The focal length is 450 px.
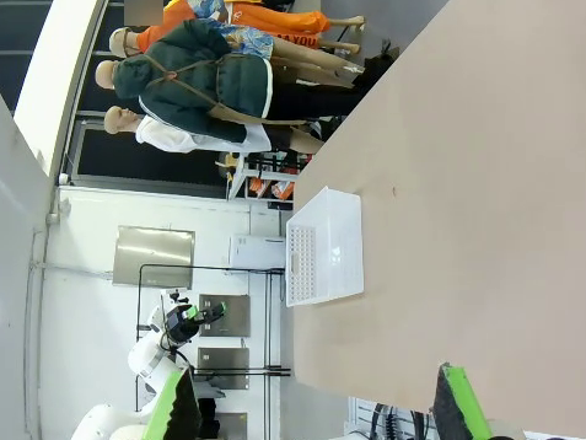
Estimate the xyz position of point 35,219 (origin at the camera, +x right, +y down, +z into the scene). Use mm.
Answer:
(-2200, -33, 3383)

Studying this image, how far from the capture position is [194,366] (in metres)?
3.902

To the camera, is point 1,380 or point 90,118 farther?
point 90,118

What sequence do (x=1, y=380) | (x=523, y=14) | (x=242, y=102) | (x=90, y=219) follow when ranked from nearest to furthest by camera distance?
(x=523, y=14) < (x=242, y=102) < (x=1, y=380) < (x=90, y=219)

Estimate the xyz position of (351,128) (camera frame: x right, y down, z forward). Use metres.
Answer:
(0.124, -0.195, 0.933)

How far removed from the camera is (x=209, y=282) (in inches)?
161.99

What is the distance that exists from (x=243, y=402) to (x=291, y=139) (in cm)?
260.0

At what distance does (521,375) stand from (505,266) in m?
0.125

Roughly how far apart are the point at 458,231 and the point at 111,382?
151.57 inches

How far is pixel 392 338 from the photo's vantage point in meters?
0.700

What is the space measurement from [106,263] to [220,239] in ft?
3.656

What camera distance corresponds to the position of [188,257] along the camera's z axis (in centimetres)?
411.3

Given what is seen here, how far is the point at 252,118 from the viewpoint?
91.10 inches

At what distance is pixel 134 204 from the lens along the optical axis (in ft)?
13.438

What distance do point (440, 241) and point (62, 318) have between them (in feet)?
12.775

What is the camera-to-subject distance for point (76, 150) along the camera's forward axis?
13.136 ft

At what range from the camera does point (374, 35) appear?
283.2cm

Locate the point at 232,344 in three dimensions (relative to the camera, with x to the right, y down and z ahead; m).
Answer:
(-0.569, 1.158, 4.043)

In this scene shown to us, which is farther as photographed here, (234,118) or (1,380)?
(1,380)

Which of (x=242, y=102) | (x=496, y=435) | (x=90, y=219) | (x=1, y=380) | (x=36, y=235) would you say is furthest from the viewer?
(x=90, y=219)

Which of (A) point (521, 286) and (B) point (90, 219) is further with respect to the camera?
(B) point (90, 219)

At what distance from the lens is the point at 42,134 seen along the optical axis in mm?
3499

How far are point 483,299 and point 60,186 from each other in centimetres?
418.0
